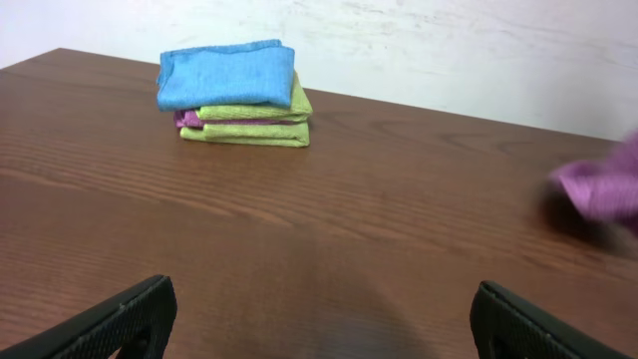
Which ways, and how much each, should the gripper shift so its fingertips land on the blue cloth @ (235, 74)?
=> left by 10.8 centimeters, then up by 1.3 centimeters, then forward by 35.4 centimeters
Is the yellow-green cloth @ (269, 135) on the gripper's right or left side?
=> left
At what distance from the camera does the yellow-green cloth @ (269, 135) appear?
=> about 42.8 centimeters
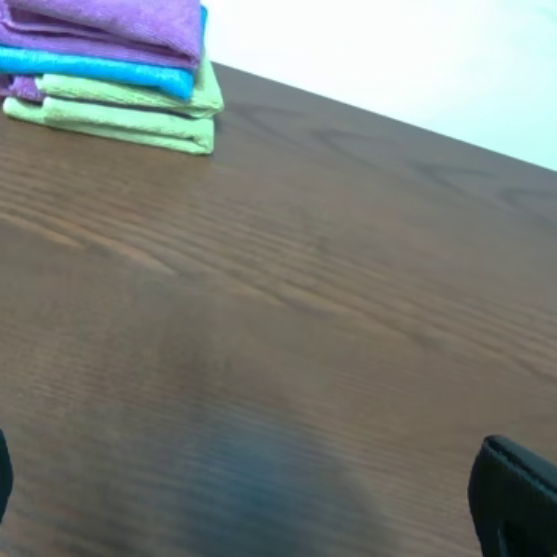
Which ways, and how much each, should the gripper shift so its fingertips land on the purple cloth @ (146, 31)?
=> left by 6.5 centimeters, then up by 7.4 centimeters, then forward by 32.3 centimeters
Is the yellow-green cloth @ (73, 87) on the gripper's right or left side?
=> left
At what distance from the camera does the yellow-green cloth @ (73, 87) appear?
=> about 37.0 centimeters
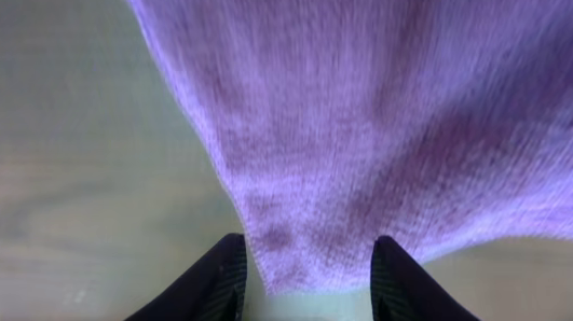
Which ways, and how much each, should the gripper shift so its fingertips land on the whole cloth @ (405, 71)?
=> right by 2.7 centimeters, then up by 4.5 centimeters, then forward by 2.0 centimeters
